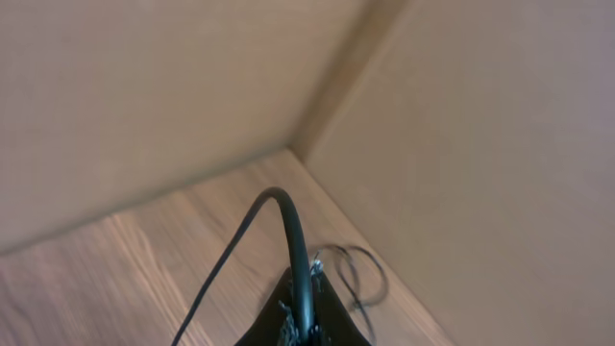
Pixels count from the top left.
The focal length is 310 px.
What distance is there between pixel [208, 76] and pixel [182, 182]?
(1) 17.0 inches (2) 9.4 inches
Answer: (2)
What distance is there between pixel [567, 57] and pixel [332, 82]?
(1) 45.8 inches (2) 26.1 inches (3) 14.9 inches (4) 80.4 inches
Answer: (3)
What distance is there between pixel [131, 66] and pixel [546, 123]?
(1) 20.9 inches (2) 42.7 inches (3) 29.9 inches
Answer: (1)
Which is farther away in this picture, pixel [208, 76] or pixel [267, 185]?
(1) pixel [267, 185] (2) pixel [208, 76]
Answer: (1)
